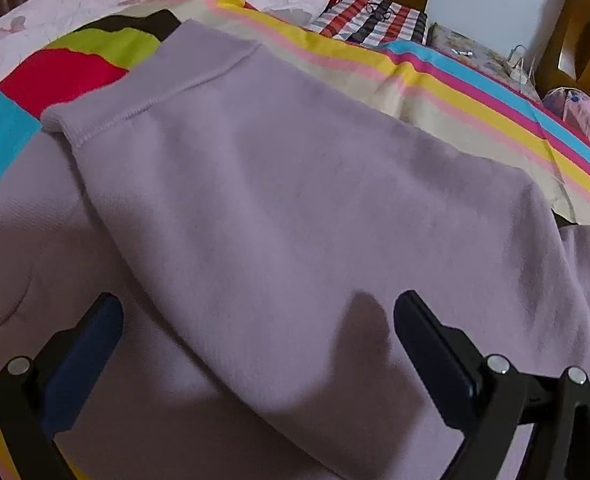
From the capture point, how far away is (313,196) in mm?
149

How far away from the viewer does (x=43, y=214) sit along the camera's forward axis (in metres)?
0.12

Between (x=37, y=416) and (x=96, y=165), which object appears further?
(x=96, y=165)

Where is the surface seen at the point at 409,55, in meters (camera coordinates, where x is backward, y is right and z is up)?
(-0.316, 0.136, 0.202)

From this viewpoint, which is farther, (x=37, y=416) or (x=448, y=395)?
(x=448, y=395)

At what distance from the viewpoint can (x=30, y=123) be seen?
0.499 feet

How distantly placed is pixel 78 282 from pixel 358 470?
13.4cm

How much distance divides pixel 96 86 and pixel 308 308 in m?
0.19

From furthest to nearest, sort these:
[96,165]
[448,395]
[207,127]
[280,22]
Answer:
[280,22], [207,127], [96,165], [448,395]

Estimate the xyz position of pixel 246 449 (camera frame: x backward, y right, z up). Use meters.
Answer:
(-0.099, -0.015, -0.075)

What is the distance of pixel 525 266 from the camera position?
5.70 inches

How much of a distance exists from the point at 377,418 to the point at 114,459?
9.6cm

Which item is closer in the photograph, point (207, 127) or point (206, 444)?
point (206, 444)

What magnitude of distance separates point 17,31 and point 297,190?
0.85 meters

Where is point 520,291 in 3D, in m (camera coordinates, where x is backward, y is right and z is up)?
(-0.139, 0.116, -0.030)

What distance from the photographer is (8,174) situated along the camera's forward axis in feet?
0.42

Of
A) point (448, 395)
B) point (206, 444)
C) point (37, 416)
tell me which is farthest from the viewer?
point (206, 444)

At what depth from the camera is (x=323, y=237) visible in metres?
0.14

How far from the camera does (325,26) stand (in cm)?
75.9

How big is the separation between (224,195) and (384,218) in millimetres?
74

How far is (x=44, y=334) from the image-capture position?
104 millimetres

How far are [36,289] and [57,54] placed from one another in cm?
21.1

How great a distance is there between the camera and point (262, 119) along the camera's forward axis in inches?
6.49
